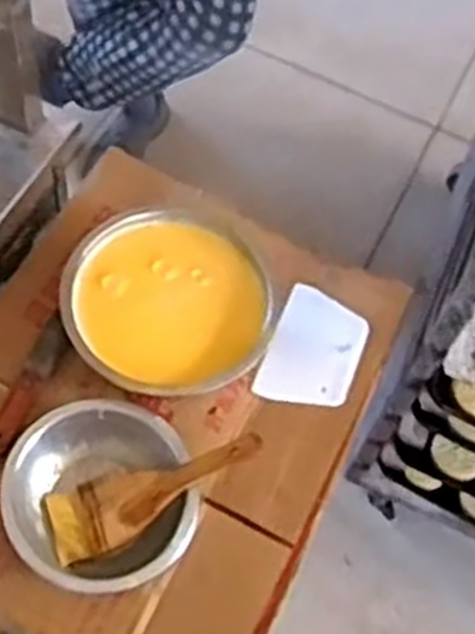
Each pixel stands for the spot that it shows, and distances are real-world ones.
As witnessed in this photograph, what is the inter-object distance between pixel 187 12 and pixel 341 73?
71.2 cm

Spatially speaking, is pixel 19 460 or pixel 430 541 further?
pixel 430 541

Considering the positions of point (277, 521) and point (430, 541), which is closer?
point (277, 521)

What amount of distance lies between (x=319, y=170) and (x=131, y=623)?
108.1 centimetres

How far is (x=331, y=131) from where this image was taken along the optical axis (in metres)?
1.85

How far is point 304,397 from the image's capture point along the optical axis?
41.34 inches

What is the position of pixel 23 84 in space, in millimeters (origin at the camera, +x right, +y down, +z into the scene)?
(-232, -252, 998)

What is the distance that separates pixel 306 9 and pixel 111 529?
1.36 m

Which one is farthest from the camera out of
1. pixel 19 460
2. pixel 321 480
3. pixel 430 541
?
pixel 430 541

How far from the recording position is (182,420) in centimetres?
103.9

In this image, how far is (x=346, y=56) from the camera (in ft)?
6.54

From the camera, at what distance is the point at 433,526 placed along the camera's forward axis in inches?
59.17

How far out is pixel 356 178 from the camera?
1.82m

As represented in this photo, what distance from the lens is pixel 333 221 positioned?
179.2cm

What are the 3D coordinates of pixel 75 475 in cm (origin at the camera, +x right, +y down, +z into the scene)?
(-16.5, 16.0, 97.4)

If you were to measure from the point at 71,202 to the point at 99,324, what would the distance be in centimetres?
20.8

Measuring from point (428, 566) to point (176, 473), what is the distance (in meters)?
0.71

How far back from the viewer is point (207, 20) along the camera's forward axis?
4.421 ft

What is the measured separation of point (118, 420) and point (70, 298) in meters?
0.14

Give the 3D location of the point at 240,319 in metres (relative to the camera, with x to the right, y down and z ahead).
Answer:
(0.002, 0.002, 1.057)

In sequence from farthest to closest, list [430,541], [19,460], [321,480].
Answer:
[430,541] → [321,480] → [19,460]

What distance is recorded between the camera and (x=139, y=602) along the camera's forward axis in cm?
94.8
